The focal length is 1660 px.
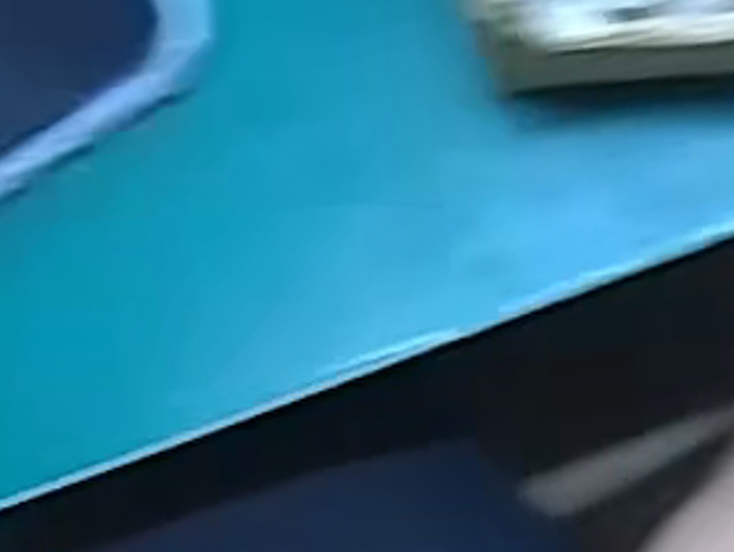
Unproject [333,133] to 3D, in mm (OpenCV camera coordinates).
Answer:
(-7, -30, 345)

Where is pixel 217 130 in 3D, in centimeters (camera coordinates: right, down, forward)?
(-3.1, -3.0, 34.8)

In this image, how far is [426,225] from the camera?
13.44 inches

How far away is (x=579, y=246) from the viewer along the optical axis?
13.27 inches

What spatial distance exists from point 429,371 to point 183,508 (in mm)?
105

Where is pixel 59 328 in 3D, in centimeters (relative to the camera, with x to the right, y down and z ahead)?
(-6.4, 1.1, 34.7)

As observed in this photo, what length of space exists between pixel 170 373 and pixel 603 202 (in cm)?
9.6

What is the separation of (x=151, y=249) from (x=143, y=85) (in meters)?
0.037

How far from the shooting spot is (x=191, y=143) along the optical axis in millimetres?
348

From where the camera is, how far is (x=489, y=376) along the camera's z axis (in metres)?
0.575

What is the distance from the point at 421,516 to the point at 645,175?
0.240 metres

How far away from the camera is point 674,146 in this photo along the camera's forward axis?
0.334 metres

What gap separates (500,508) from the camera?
571 mm

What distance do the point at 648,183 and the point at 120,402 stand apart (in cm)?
11.9

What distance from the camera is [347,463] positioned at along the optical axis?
537mm

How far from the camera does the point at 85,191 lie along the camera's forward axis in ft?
1.141

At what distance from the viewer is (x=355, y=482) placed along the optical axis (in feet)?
1.765

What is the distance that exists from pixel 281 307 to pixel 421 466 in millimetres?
219
